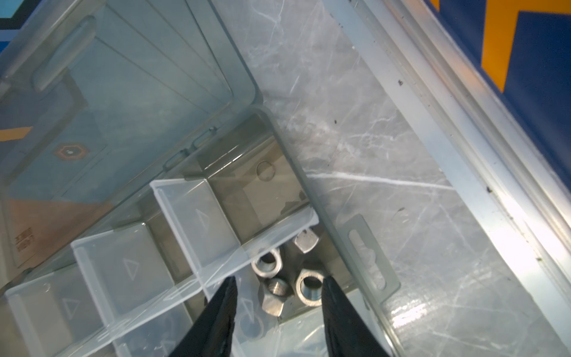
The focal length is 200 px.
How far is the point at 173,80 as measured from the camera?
174mm

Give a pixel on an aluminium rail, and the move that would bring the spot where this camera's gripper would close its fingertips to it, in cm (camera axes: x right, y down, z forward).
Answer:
(448,153), offset (12.2, -6.5, 5.1)

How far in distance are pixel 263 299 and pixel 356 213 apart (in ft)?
0.287

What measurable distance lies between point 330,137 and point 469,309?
14.4cm

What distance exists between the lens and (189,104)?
172 millimetres

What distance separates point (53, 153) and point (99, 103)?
7.6 cm

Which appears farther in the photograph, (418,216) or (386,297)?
(418,216)

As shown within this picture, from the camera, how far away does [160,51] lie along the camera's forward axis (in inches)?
6.91

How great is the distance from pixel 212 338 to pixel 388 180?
0.440 feet

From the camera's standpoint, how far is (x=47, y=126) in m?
0.206

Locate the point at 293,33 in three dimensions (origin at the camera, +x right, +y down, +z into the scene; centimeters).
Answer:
(1.0, -10.1, 15.3)

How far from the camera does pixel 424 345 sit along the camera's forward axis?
14.2 centimetres

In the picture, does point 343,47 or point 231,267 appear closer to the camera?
point 231,267

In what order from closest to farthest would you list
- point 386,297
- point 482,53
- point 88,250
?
point 386,297, point 88,250, point 482,53

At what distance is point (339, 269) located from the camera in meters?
0.150

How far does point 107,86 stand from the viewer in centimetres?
18.9

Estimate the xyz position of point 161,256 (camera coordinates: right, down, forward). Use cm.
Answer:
(-10.7, 6.8, 17.9)

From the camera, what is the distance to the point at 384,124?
14.2 centimetres
